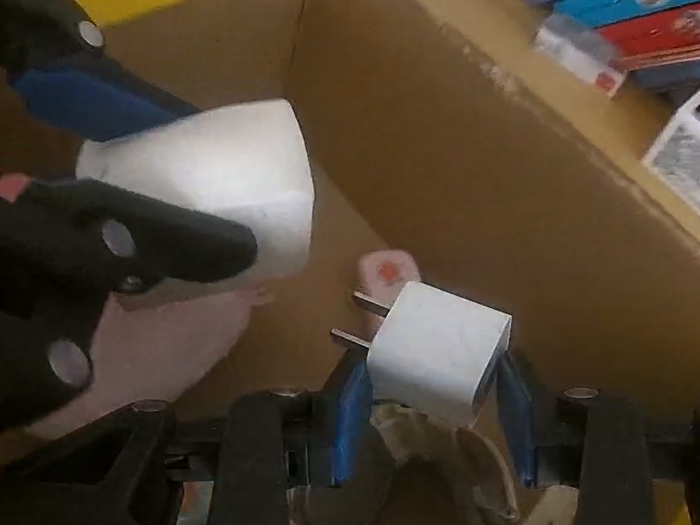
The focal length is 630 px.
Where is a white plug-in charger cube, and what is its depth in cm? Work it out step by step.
Pixel: (439, 345)
Edge pixels: (375, 332), (491, 375)
Apparent size = sqrt((491 - 375)**2 + (375 - 332)**2) = 124 px
Physical size ~ 2.8 cm
Depth = focal length * physical size / apparent size = 630 * 2.8 / 124 = 14.2 cm
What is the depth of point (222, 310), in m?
0.19
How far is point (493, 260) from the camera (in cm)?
22.9
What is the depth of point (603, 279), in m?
0.19
